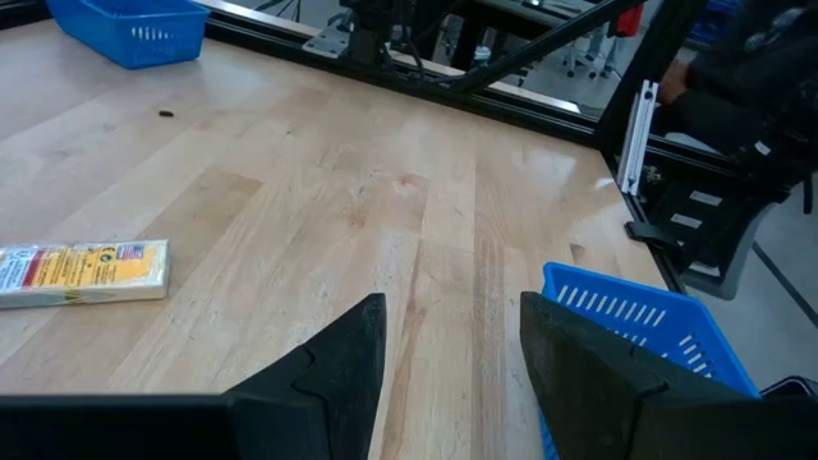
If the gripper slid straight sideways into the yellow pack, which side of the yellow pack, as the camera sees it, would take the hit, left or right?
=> right
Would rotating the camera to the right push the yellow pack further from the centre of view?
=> yes
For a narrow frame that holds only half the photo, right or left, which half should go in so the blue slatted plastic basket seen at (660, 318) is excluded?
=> left
